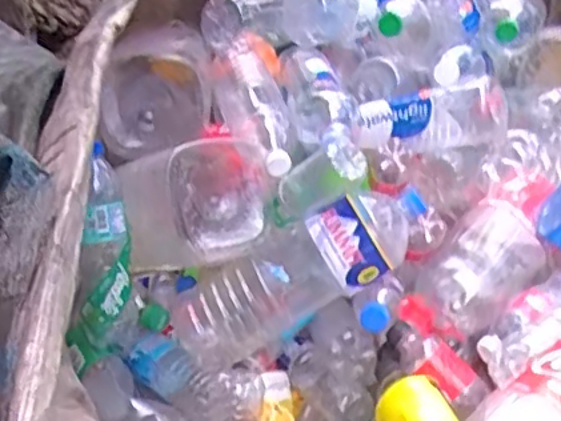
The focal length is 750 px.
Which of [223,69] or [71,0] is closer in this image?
[223,69]

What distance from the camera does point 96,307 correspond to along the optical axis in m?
0.803

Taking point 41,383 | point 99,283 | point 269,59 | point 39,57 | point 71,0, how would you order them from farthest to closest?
point 71,0
point 269,59
point 39,57
point 99,283
point 41,383

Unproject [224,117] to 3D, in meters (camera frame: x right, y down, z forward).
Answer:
(-0.077, -0.128, 1.030)

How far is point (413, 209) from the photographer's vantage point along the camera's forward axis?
83.4 cm

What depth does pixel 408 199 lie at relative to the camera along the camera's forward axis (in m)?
0.830

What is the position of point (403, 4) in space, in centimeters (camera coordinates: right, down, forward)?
(16.3, -27.3, 99.1)

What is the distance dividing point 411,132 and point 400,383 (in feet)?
1.066

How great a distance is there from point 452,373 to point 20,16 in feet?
4.213

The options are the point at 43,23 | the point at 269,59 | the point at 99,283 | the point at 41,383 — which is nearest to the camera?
the point at 41,383

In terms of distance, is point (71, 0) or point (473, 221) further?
point (71, 0)

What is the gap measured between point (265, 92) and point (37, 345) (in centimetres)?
51.0

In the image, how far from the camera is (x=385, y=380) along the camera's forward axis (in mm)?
801

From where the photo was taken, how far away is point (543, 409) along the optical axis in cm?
62.6

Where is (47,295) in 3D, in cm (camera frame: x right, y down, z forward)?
(-16.8, 6.1, 53.7)

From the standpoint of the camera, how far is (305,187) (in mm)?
861

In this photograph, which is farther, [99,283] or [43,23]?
[43,23]

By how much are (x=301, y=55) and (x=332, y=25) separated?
66 mm

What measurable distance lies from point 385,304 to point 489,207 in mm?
187

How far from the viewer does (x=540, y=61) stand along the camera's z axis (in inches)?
42.29

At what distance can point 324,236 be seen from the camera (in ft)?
2.677

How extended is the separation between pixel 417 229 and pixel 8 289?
0.498 metres

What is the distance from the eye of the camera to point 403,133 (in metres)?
0.939
